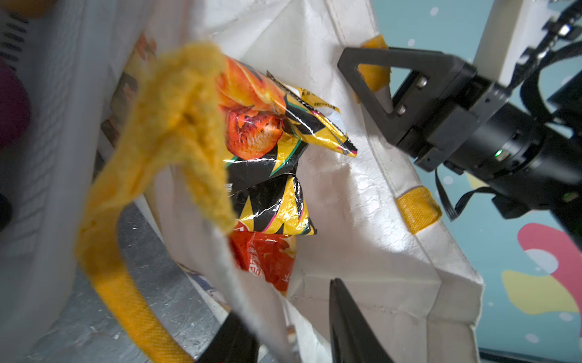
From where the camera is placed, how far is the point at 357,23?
0.157 metres

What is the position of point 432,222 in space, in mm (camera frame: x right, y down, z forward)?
(129, 41, 190)

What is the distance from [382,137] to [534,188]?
11.1 centimetres

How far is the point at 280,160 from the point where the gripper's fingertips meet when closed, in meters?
0.078

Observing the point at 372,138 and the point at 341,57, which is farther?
the point at 372,138

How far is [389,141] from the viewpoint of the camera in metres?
0.164

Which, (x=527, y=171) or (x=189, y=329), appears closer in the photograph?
(x=527, y=171)

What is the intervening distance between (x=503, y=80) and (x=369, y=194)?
11.7cm

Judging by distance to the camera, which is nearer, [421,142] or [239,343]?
[239,343]

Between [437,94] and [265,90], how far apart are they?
117 millimetres

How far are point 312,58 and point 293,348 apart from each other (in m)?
0.173

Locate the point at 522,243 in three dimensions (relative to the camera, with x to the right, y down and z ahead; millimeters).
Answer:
(503, 141, 448)

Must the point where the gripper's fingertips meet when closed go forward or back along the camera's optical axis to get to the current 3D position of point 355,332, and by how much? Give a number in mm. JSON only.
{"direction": "back", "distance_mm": 31}

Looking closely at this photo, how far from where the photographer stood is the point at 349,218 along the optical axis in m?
0.210

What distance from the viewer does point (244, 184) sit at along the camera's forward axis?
0.138 meters

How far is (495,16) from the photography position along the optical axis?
130 millimetres

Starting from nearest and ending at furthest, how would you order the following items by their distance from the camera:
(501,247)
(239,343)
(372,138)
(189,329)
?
(239,343)
(372,138)
(189,329)
(501,247)

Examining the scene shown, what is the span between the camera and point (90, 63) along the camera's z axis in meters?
0.128

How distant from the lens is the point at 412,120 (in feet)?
0.496

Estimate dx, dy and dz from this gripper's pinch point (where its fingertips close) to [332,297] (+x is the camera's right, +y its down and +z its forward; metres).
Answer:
(0.017, -0.002, -0.006)

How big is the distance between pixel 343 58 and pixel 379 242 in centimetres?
16.3

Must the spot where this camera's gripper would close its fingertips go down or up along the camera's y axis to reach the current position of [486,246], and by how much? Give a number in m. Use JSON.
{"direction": "down", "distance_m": 0.109}

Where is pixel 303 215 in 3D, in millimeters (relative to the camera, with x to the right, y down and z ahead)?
(7, 31, 168)

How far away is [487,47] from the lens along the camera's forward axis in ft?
0.434

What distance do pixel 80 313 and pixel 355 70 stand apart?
291 mm

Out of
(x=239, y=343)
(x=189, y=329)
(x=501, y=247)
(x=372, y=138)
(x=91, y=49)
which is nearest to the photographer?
(x=239, y=343)

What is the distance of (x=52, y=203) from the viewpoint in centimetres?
10.6
